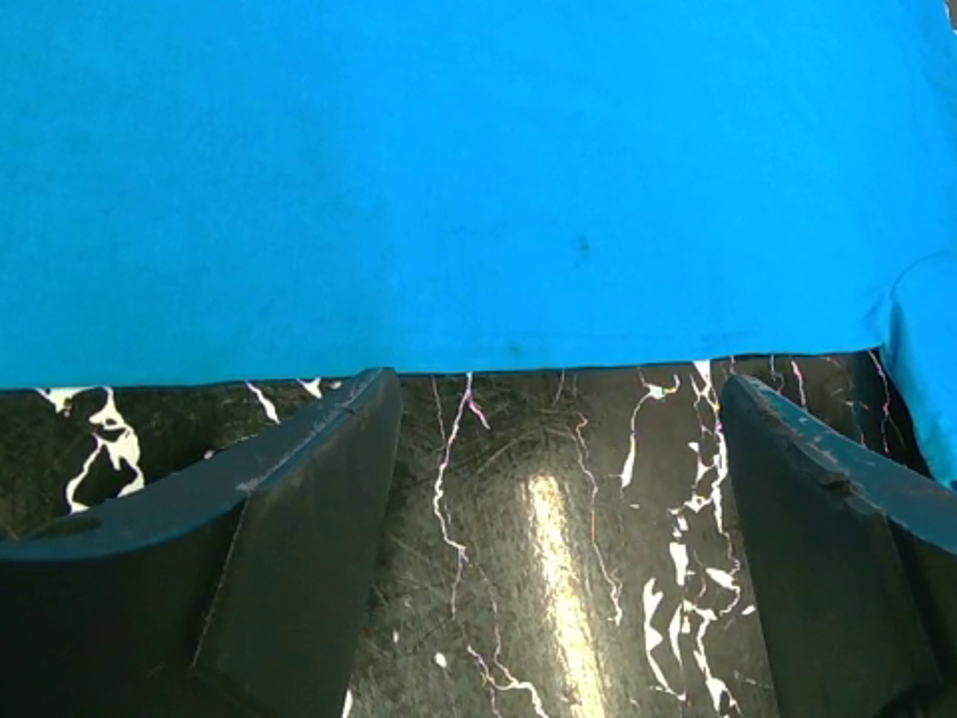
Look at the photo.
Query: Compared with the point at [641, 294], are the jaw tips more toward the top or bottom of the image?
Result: bottom
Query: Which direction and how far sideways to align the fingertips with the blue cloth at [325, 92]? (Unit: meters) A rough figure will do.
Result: left 0.08 m
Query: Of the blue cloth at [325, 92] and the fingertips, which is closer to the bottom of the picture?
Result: the fingertips
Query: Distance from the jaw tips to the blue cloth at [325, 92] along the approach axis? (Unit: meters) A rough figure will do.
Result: 0.13 m
